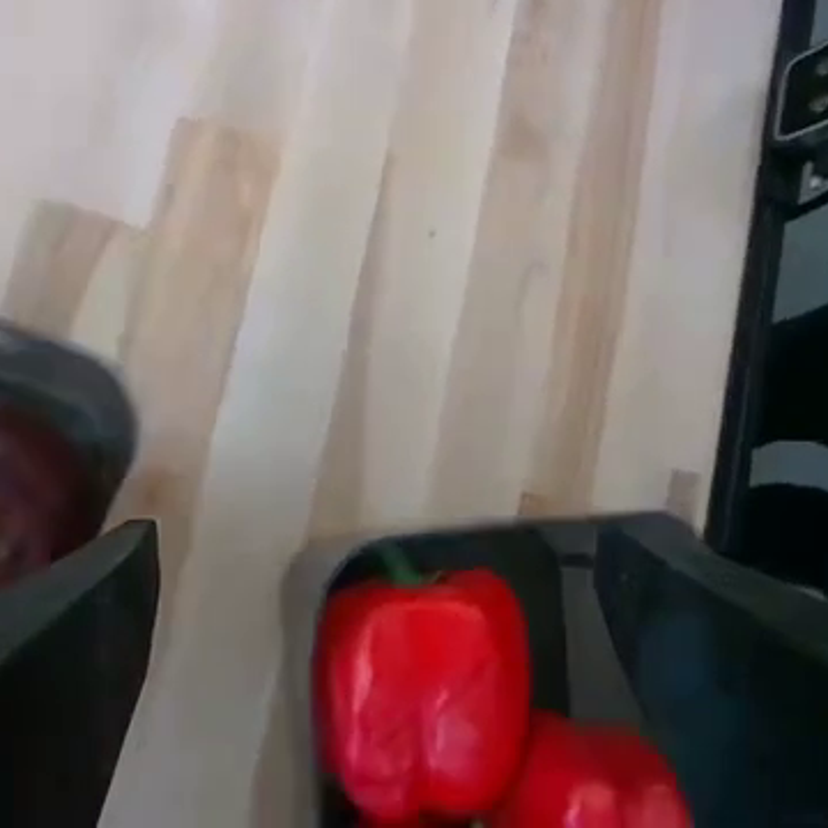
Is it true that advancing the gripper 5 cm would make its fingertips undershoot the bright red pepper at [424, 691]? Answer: yes
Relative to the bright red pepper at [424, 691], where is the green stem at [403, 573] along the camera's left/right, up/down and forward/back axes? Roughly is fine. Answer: left: 0 cm / up: 3 cm / forward: 3 cm
